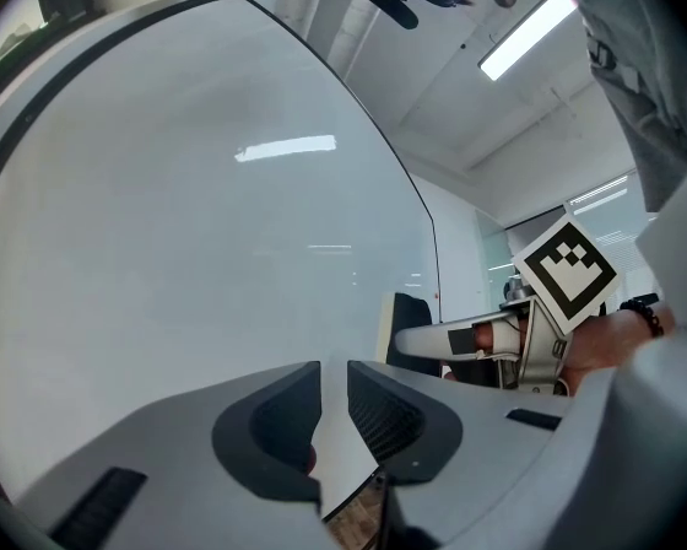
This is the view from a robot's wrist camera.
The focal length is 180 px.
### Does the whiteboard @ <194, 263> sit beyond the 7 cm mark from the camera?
Yes.

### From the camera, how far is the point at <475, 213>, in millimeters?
Roughly 1956 mm.

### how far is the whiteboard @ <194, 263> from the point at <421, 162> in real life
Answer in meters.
Roughly 2.589 m.

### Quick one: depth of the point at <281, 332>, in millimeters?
Roughly 175 mm.

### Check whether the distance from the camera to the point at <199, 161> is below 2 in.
No.

